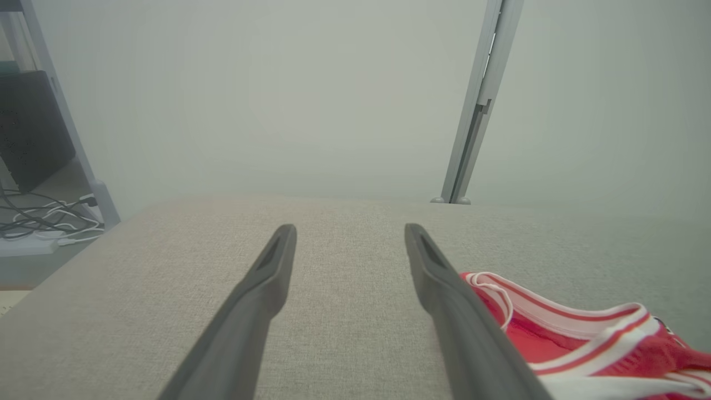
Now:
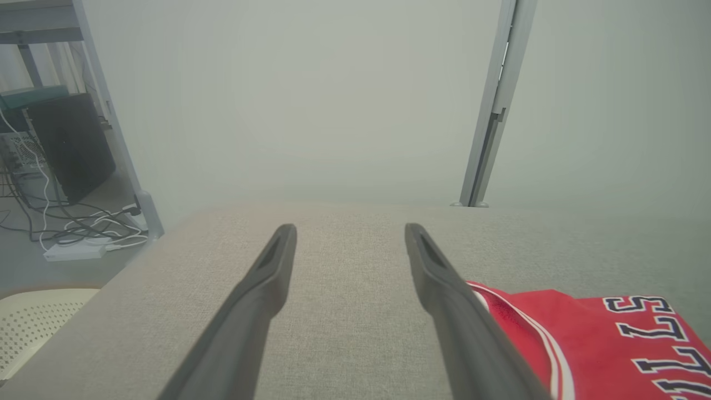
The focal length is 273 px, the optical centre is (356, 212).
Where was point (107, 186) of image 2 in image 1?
[64, 174]
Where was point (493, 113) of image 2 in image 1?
[478, 105]
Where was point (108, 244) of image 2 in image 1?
[60, 238]
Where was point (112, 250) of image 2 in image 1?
[65, 245]
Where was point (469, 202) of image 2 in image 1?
[450, 197]
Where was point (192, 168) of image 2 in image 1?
[151, 155]
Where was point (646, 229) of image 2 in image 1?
[633, 231]
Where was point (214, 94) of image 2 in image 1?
[175, 73]
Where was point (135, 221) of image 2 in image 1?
[93, 213]
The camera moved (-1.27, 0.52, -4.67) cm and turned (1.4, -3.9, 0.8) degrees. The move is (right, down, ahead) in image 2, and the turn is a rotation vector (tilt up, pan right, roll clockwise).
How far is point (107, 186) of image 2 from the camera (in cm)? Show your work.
Match in image 1: (64, 174)
Lens distortion: too large to triangulate
Depth ≈ 144.2 cm
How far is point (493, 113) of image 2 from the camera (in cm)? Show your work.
Match in image 1: (478, 105)
Lens distortion: small
Without the rotation = (478, 105) rotated by (-1.4, 3.9, -0.8) degrees = (498, 107)
Shift in y = 107 − 113 = -6 px, too small to triangulate
Depth ≈ 68.0 cm
